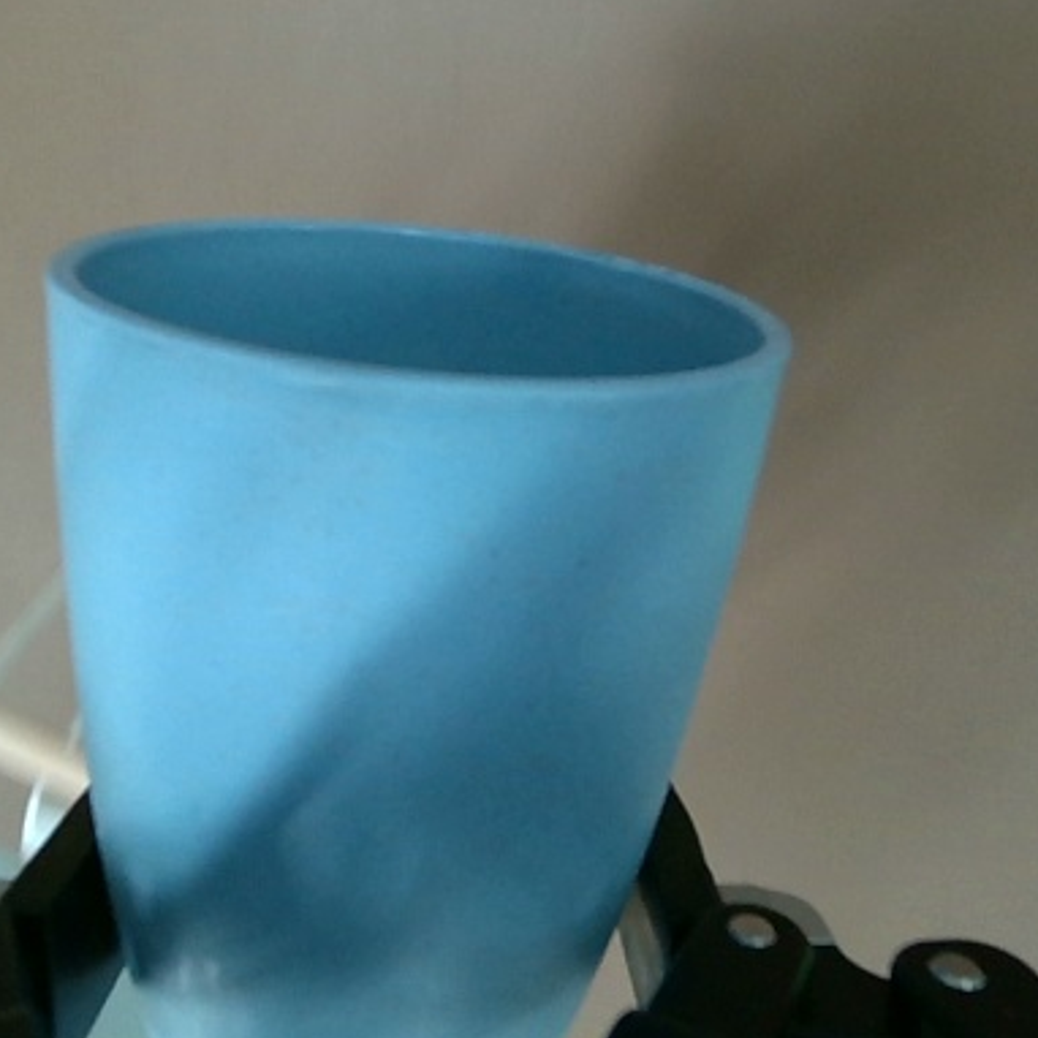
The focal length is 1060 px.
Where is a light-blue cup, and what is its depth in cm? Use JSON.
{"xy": [403, 490], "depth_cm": 8.7}
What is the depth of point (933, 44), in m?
0.375
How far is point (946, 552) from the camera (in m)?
0.465
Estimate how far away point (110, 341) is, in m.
0.090
